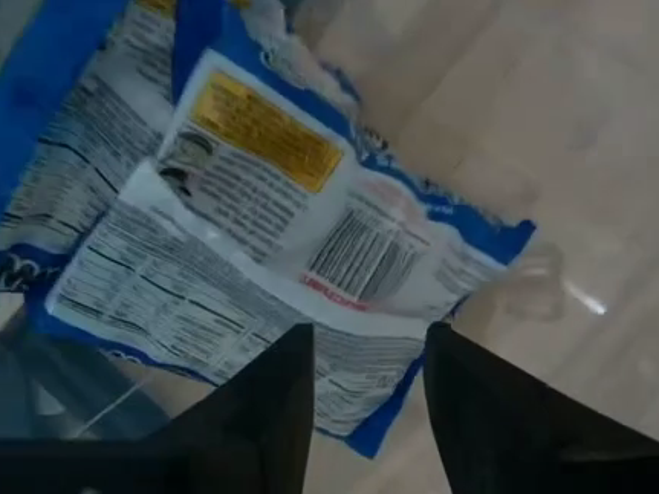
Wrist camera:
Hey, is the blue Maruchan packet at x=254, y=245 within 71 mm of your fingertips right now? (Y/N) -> Y
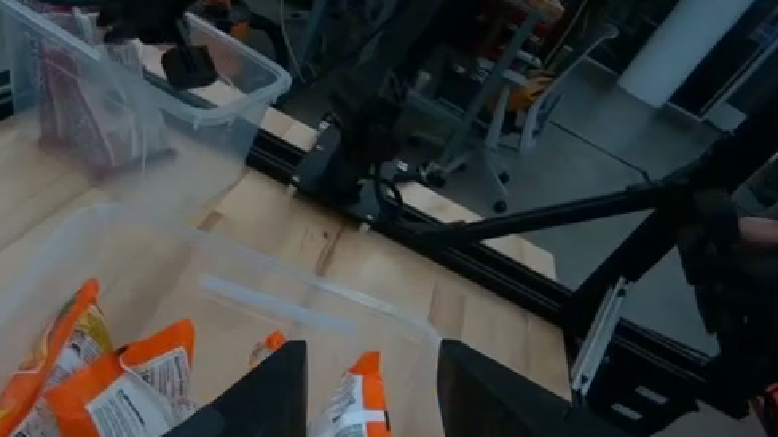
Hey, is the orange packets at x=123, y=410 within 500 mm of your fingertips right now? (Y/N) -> Y
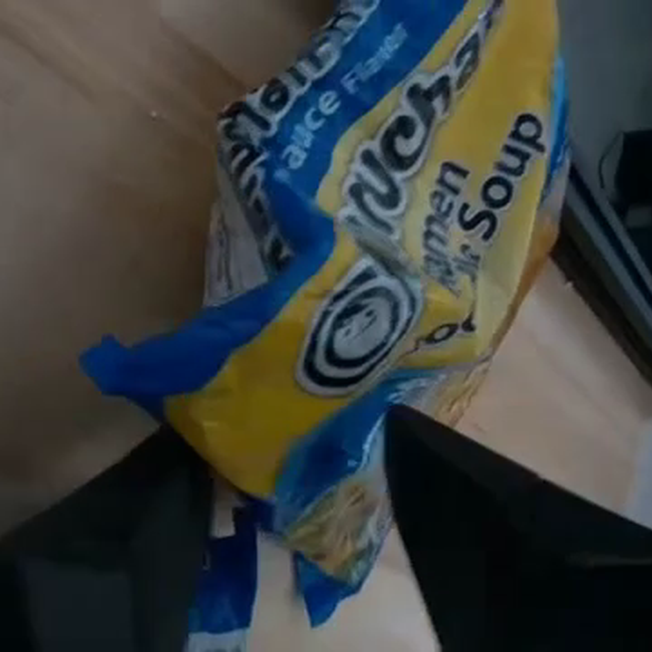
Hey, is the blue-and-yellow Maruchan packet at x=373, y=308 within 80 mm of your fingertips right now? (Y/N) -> Y
